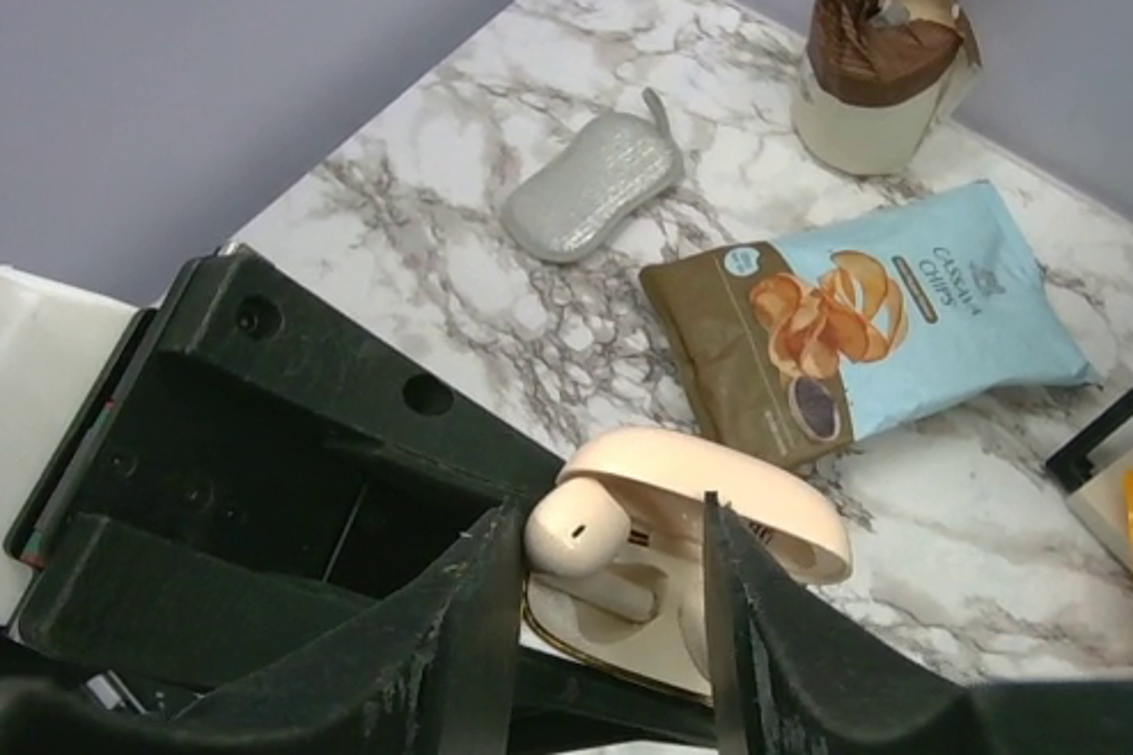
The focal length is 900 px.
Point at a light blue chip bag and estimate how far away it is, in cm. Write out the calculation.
Pixel: (822, 338)
Edge pixels: (682, 378), (1041, 273)
Size in the image = √((1041 - 682)² + (378 - 273)²) = 374 px
Real size ≈ 28.0 cm
Depth = focal length · real size / size in the image = 900 · 28.0 / 374 = 67.4 cm
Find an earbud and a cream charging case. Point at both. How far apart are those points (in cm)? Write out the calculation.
Earbud: pixel (579, 528), depth ≈ 14.4 cm
Cream charging case: pixel (634, 627), depth ≈ 15.8 cm
Difference in the image plane ≈ 2.1 cm
Depth difference = 15.8 - 14.4 = 1.4 cm
Distance = √(difference in the image plane² + depth difference²) = √(2.1² + 1.4²) = 2.5 cm
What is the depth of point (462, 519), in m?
0.179
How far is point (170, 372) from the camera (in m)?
0.154
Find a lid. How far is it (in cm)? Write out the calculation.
Pixel: (659, 471)
Edge pixels: (579, 450), (848, 553)
Size in the image = √((848 - 579)² + (553 - 450)²) = 288 px
Real size ≈ 4.9 cm
Depth = focal length · real size / size in the image = 900 · 4.9 / 288 = 15.3 cm
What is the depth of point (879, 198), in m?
0.724
